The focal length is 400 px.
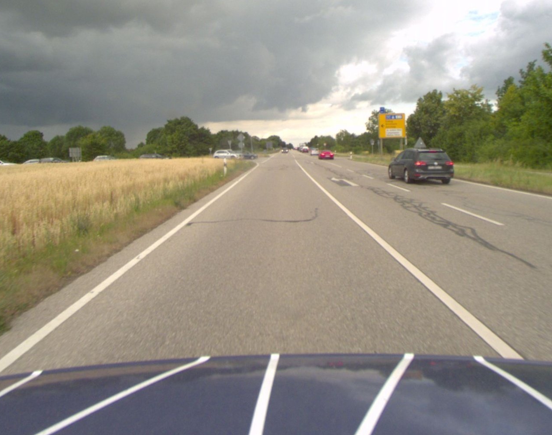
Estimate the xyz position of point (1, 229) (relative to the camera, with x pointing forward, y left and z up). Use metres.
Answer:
(6.30, 4.30, -0.15)

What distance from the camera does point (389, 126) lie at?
125 feet

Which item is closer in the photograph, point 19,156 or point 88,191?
point 88,191

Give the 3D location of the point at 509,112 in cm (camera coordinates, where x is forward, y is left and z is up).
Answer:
(3443, -2096, 942)

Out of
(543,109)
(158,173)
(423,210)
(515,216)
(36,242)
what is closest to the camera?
(36,242)

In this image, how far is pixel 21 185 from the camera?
28.3 ft

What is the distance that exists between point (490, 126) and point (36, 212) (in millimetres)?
34345

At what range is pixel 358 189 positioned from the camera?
1573 centimetres

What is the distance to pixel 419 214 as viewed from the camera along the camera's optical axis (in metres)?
9.90

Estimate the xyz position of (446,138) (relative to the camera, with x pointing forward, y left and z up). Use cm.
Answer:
(3766, -1655, 770)

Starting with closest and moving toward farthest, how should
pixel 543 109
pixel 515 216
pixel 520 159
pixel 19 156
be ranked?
pixel 515 216 < pixel 543 109 < pixel 520 159 < pixel 19 156

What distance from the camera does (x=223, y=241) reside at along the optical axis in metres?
7.33

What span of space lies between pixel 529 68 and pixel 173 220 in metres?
43.8

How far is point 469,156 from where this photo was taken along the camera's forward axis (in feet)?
110

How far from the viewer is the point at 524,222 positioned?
8.83 meters

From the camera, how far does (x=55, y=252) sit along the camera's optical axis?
20.8ft

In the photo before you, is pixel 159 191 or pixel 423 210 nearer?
pixel 423 210

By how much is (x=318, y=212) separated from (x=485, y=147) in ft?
90.7

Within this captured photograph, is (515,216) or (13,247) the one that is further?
(515,216)

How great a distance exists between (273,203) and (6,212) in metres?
6.69

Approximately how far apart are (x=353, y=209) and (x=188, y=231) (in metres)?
4.62

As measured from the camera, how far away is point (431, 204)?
11.4 m

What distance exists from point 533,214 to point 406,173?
652cm
